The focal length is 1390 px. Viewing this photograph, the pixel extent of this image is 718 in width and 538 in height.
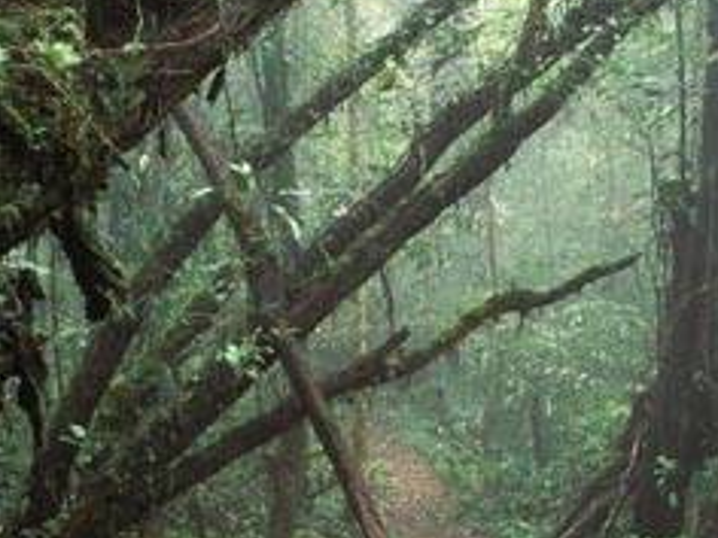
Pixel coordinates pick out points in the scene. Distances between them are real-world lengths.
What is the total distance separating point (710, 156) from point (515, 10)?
273 centimetres

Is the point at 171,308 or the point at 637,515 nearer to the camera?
the point at 171,308

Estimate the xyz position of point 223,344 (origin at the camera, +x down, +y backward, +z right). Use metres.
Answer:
(0.49, -9.04, -0.87)

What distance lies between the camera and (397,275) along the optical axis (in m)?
28.2

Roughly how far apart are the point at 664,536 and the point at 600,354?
27.8ft

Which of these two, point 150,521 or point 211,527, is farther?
point 211,527

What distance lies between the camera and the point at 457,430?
24.3 m

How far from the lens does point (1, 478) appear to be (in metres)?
9.87

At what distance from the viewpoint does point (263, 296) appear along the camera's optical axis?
8.05 metres

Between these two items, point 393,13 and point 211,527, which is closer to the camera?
point 211,527

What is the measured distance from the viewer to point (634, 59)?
17.4 m

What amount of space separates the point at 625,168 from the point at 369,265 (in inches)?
828

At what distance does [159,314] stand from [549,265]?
1651cm

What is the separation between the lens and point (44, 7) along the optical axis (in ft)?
14.0

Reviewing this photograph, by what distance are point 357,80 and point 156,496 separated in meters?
3.37

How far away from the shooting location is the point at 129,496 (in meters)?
8.13

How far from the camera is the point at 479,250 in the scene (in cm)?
2840

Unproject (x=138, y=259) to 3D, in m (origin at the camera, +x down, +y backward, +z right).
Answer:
(-0.06, -11.17, -1.73)

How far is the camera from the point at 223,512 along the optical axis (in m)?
14.2

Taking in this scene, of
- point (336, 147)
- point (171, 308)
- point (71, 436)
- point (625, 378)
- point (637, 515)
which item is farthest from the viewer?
point (625, 378)

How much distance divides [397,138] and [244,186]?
769 cm

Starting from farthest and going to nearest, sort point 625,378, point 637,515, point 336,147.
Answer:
point 625,378 → point 336,147 → point 637,515

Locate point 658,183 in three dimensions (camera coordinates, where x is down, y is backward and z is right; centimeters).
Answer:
(-86, -1396, 303)
